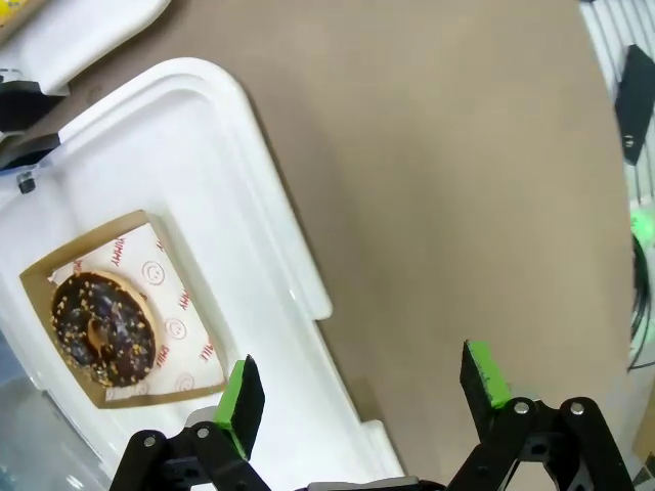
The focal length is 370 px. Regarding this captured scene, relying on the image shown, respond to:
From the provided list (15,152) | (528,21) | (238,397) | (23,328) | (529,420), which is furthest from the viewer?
(23,328)

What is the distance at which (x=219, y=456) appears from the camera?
8.4 centimetres

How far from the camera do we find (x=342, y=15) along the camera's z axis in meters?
0.20

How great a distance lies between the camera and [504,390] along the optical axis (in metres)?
0.10

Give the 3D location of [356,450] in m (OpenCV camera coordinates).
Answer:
(0.026, 0.171, 0.285)

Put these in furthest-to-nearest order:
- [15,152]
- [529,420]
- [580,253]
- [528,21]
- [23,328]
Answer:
[23,328], [580,253], [528,21], [15,152], [529,420]

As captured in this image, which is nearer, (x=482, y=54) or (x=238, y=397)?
(x=238, y=397)

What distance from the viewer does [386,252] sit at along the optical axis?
240mm

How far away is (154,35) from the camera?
198 millimetres

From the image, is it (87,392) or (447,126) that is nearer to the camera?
(447,126)

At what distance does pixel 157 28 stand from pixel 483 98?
0.22 meters

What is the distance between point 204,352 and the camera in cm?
25.4

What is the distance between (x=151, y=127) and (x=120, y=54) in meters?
0.07

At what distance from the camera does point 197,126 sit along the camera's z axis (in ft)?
0.68

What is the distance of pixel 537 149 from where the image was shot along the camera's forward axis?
21.7cm

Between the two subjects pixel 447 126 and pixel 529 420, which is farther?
pixel 447 126

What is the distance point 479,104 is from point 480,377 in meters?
0.17

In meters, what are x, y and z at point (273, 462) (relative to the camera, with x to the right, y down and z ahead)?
(-0.047, 0.190, 0.292)

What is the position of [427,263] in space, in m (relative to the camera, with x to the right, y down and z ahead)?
(0.067, 0.009, 0.241)

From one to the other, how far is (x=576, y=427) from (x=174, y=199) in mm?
236

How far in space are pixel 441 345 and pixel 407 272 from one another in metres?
0.07

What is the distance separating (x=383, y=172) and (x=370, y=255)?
0.05 meters

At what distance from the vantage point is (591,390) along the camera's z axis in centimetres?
27.7
